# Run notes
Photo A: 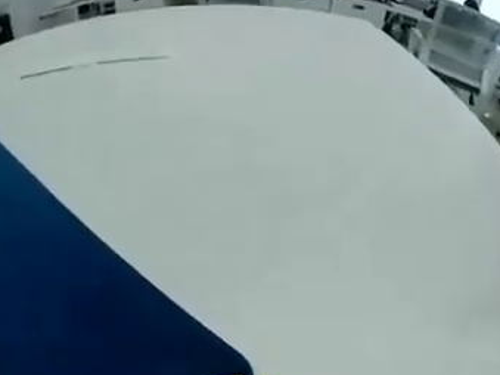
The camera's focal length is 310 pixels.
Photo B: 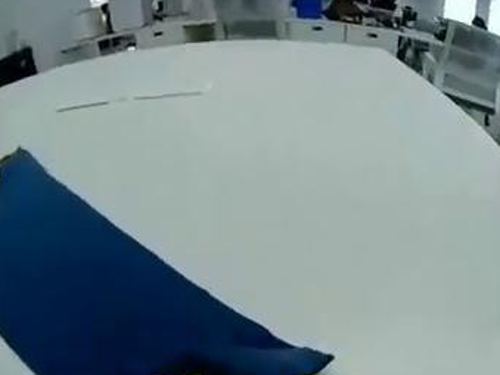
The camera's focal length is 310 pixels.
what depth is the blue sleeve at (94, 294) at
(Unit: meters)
0.16 meters.
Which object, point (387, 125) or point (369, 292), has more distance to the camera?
Point (387, 125).
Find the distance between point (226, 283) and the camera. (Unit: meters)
0.17 meters.
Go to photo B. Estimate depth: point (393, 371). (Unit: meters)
0.12 meters.
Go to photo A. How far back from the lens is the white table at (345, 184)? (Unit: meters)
0.20 meters.
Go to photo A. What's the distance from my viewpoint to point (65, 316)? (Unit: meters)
0.12 meters.
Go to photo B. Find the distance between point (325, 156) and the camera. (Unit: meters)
0.29 meters.
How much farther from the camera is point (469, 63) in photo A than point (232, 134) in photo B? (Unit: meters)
1.21 meters.
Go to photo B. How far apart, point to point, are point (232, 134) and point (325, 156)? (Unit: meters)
0.10 meters.
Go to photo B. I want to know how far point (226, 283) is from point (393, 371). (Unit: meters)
0.10 meters.
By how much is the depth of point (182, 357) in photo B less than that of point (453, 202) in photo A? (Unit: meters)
0.07 meters.
